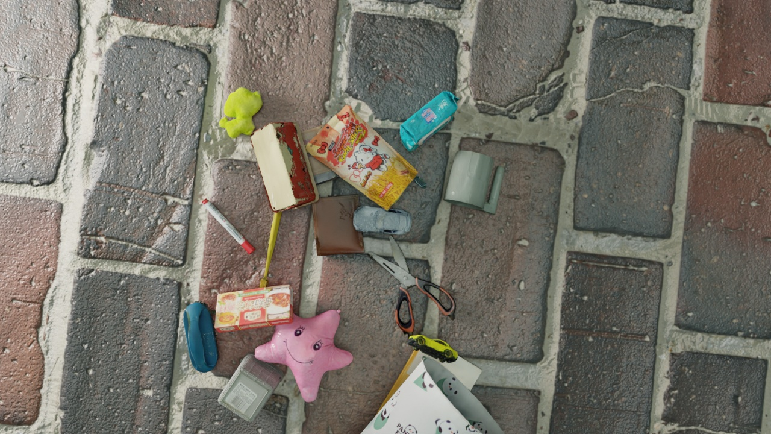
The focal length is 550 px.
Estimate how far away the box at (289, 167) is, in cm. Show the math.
Opposite edges: (271, 122), (297, 207)
True size ≈ 17.4 cm
Size in the image = √((297 - 271)² + (207 - 122)²) = 89 px
Distance = focal length × true size / size in the image = 550 × 17.4 / 89 = 107.5 cm
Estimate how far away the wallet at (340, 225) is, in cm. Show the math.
Opposite edges: (334, 196), (340, 254)
True size ≈ 11.9 cm
Size in the image = √((340 - 334)² + (254 - 196)²) = 58 px
Distance = focal length × true size / size in the image = 550 × 11.9 / 58 = 112.8 cm
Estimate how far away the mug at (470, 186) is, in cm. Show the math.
Opposite edges: (482, 154), (468, 207)
True size ≈ 11.3 cm
Size in the image = √((482 - 468)² + (207 - 154)²) = 55 px
Distance = focal length × true size / size in the image = 550 × 11.3 / 55 = 113.0 cm
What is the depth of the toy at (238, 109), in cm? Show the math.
Opposite edges: (248, 89), (232, 138)
True size ≈ 10.4 cm
Size in the image = √((248 - 232)² + (138 - 89)²) = 52 px
Distance = focal length × true size / size in the image = 550 × 10.4 / 52 = 110.0 cm
